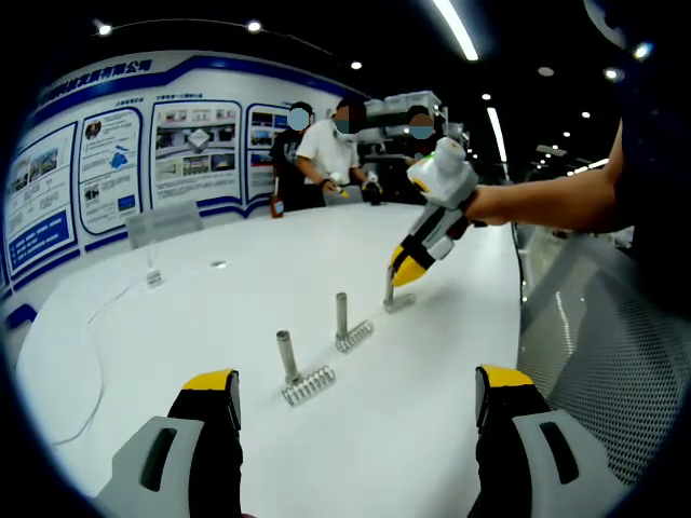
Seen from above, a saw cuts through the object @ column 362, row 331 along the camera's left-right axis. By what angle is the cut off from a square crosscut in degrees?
50°

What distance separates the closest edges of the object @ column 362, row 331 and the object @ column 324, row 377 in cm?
4 centimetres

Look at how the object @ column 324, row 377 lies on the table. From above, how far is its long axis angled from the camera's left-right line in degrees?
41°

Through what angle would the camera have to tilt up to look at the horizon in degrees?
20°

